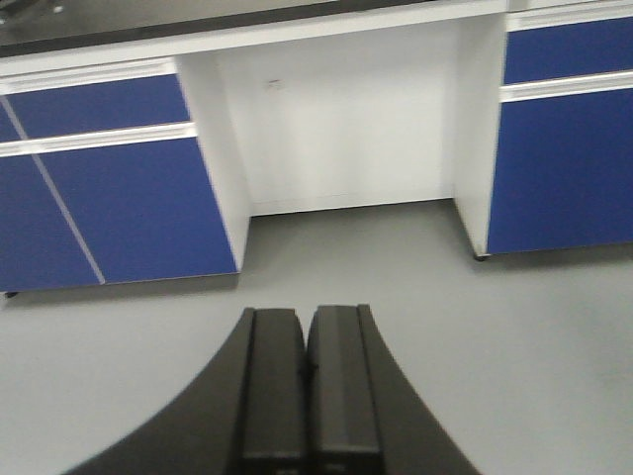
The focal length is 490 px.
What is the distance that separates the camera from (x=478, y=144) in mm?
1212

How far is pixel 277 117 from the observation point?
4.650 ft

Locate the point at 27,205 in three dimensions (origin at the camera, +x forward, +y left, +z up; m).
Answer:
(1.214, 0.687, 0.027)

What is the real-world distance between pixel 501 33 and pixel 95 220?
40.33 inches

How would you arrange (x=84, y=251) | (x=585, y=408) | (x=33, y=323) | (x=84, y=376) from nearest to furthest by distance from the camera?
(x=585, y=408) < (x=84, y=376) < (x=84, y=251) < (x=33, y=323)

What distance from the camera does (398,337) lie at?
46.05 inches

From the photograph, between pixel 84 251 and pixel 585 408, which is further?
pixel 84 251

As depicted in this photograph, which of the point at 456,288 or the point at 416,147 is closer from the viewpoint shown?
the point at 456,288

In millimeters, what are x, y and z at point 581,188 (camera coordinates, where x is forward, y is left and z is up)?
(1146, -646, 65)

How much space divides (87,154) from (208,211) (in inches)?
11.86

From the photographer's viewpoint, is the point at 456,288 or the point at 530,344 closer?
the point at 530,344

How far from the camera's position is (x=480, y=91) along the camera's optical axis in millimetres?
1144

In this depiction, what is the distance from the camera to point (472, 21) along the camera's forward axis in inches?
44.74

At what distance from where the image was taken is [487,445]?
935mm

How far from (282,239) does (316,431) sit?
1.47 m

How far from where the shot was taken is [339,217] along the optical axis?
1.60 metres

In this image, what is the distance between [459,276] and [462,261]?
6.1 centimetres

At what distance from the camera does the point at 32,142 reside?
110.6 centimetres

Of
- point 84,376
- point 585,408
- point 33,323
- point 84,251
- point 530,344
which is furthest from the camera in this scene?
point 33,323

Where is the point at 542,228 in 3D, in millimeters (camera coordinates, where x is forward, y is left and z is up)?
(1220, -592, -30)

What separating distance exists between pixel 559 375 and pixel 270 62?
1.02 metres

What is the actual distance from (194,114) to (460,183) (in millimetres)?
805

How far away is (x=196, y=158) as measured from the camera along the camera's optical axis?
112.3 cm
